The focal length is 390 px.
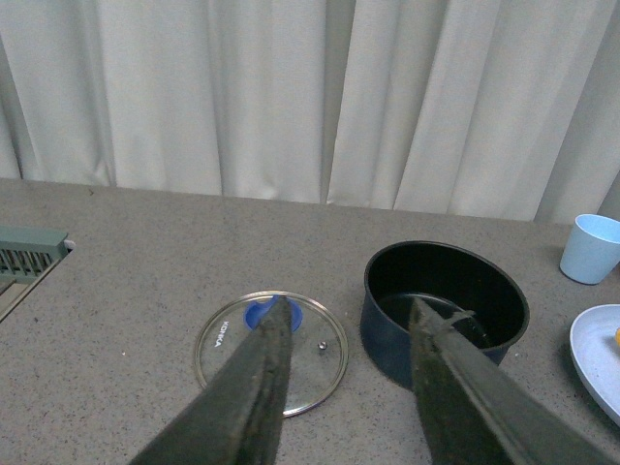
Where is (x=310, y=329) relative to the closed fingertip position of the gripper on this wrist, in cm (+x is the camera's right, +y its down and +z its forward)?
(-0.9, 8.9, 35.3)

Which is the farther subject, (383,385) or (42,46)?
(42,46)

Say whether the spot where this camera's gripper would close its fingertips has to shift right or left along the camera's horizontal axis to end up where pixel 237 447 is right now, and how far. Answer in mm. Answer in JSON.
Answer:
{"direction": "left", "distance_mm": 21}

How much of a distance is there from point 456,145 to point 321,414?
48.0 centimetres

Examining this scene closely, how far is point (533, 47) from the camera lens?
0.556m

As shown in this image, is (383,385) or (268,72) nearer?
(383,385)

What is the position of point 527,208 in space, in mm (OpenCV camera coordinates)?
(405, -56, 714)

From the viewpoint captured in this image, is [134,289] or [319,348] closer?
[319,348]

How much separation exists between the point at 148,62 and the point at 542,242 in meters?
0.712

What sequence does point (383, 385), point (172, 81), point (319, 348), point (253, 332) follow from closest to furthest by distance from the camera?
point (253, 332) → point (383, 385) → point (319, 348) → point (172, 81)

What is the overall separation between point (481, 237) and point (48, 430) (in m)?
0.638

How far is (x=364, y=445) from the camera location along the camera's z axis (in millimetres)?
346

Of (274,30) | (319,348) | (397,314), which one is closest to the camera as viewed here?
(319,348)

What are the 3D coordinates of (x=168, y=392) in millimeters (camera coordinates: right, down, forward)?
(-139, 151, 378)

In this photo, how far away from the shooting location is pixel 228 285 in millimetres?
516

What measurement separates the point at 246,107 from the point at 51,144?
36.6 centimetres

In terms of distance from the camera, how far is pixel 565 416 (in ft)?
1.261

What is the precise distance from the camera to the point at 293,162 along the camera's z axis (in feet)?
2.202

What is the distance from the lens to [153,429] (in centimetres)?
34.6

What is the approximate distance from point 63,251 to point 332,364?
0.442 meters

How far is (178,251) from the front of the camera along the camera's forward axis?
1.877ft

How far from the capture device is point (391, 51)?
568 millimetres

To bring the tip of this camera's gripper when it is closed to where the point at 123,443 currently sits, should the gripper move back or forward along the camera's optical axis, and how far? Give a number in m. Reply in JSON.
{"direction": "forward", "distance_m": 0.233}

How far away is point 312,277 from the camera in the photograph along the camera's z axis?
1.775ft

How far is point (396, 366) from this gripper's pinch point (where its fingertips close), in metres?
0.312

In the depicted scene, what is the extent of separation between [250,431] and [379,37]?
0.592 meters

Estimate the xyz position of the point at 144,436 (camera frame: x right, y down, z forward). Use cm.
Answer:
(-14.6, 17.6, 34.0)
